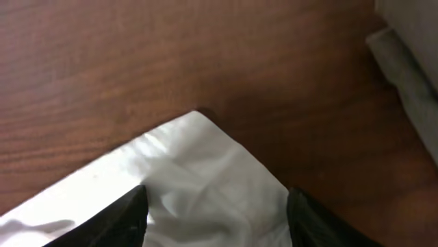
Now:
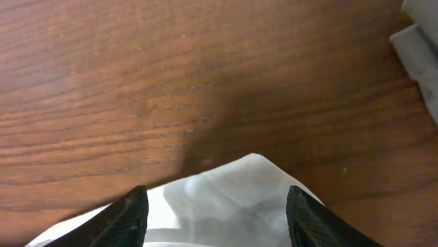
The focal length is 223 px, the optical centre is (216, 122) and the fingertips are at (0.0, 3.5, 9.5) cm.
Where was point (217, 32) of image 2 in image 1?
[196, 37]
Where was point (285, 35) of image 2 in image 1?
[264, 38]
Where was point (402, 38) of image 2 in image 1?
[377, 40]
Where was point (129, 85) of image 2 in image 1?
[108, 91]
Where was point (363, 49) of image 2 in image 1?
[342, 51]
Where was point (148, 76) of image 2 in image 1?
[127, 82]
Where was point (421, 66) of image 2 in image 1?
[396, 67]
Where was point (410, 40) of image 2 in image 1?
[385, 43]
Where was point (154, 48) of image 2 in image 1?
[133, 53]
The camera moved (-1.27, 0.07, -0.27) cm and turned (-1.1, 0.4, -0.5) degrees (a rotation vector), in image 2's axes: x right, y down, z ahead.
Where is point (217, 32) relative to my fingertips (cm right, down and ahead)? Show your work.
In image 1: (196, 37)
Lens distortion: small
Without the rotation = (196, 37) rotated by (1.1, -0.4, 0.5) degrees = (195, 32)
Shift in x = 195 − 217 = -22 px
Pixels from centre = 195 − 216 = -21 px
Depth = (focal length × move right − pixels from centre × move ahead) / shift = (223 × (-1.27) − (-21) × (-0.27)) / (-22) = (-283.21 − 5.67) / (-22) = -288.88 / (-22) = 13.1 cm
Right of the camera = (x − centre x) × depth / focal length = (217 − 216) × 13.1 / 223 = 0.1 cm
Down from the camera = (y − centre y) × depth / focal length = (32 − 122) × 13.1 / 223 = -5.3 cm
From the fingertips = (right, down, depth) − fingertips = (0.1, -5.3, 13.1) − (0.0, 3.5, 9.5) = (0.1, -8.8, 3.6) cm
Is that point where the fingertips would close? no
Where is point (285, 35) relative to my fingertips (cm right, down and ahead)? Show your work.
In image 1: (264, 38)
Lens distortion: small
Without the rotation = (264, 38) rotated by (1.1, -0.4, 0.5) degrees = (263, 34)
Shift in x = 263 − 285 = -22 px
Pixels from centre = 263 − 216 = 47 px
Depth = (focal length × move right − pixels from centre × move ahead) / shift = (223 × (-1.27) − 47 × (-0.27)) / (-22) = (-283.21 − (-12.69)) / (-22) = -270.52 / (-22) = 12.3 cm
Right of the camera = (x − centre x) × depth / focal length = (285 − 216) × 12.3 / 223 = 3.8 cm
Down from the camera = (y − centre y) × depth / focal length = (35 − 122) × 12.3 / 223 = -4.8 cm
From the fingertips = (right, down, depth) − fingertips = (3.8, -4.8, 12.3) − (0.0, 3.5, 9.5) = (3.8, -8.3, 2.8) cm
Is that point where the fingertips would close? no
